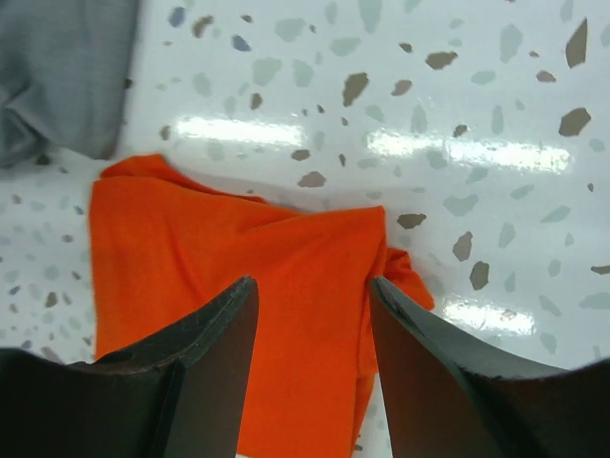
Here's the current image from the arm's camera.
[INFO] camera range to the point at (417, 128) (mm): 264
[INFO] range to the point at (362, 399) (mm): 284
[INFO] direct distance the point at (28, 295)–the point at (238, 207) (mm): 267
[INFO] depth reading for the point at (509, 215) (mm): 256
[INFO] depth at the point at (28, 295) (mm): 390
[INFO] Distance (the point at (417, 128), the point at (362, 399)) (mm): 198
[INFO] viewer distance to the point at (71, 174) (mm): 352
